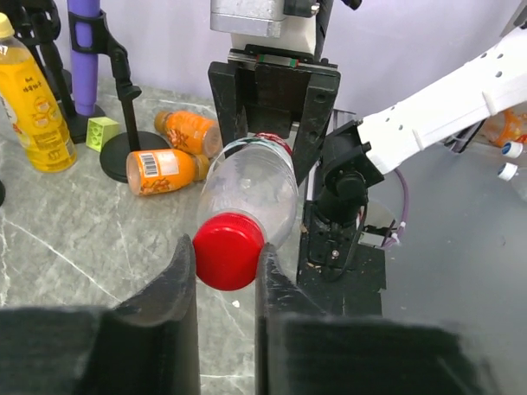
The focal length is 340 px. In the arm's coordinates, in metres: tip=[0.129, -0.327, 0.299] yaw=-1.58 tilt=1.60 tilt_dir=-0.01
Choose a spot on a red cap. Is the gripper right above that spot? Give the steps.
Red cap: pixel (226, 250)
Going straight down, the gripper lands at: (235, 249)
Error right in the picture ≈ -0.004 m
Error up in the picture ≈ -0.007 m
Picture right, in the arm's axes = (cos(yaw), sin(yaw)) = (cos(-1.58), sin(-1.58)) = (-0.009, -1.000)
Picture up, in the arm's axes = (-sin(yaw), cos(yaw)) = (1.000, -0.009)
Move = error right × picture right + error up × picture up = -0.004 × (-0.009, -1.000) + (-0.007) × (1.000, -0.009) = (-0.007, 0.004) m
New position = tip + move = (0.129, -0.327) + (-0.007, 0.004) = (0.122, -0.323) m
Distance to move = √((-0.007)² + 0.004²) = 0.008 m
Lined up (within 0.02 m)? 0.008 < 0.02, so yes
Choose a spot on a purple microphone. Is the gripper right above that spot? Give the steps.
Purple microphone: pixel (83, 42)
Going straight down, the gripper lands at: (235, 249)
Error right in the picture ≈ -0.190 m
Error up in the picture ≈ 0.325 m
Picture right, in the arm's axes = (cos(yaw), sin(yaw)) = (cos(-1.58), sin(-1.58)) = (-0.009, -1.000)
Picture up, in the arm's axes = (-sin(yaw), cos(yaw)) = (1.000, -0.009)
Move = error right × picture right + error up × picture up = -0.190 × (-0.009, -1.000) + 0.325 × (1.000, -0.009) = (0.327, 0.187) m
New position = tip + move = (0.129, -0.327) + (0.327, 0.187) = (0.456, -0.140) m
Distance to move = √(0.327² + 0.187²) = 0.377 m
Lined up (within 0.02 m)? 0.377 ≥ 0.02, so no
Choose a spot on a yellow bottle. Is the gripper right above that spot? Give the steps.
Yellow bottle: pixel (23, 94)
Going straight down, the gripper lands at: (235, 249)
Error right in the picture ≈ -0.273 m
Error up in the picture ≈ 0.303 m
Picture right, in the arm's axes = (cos(yaw), sin(yaw)) = (cos(-1.58), sin(-1.58)) = (-0.009, -1.000)
Picture up, in the arm's axes = (-sin(yaw), cos(yaw)) = (1.000, -0.009)
Move = error right × picture right + error up × picture up = -0.273 × (-0.009, -1.000) + 0.303 × (1.000, -0.009) = (0.305, 0.270) m
New position = tip + move = (0.129, -0.327) + (0.305, 0.270) = (0.434, -0.057) m
Distance to move = √(0.305² + 0.270²) = 0.407 m
Lined up (within 0.02 m)? 0.407 ≥ 0.02, so no
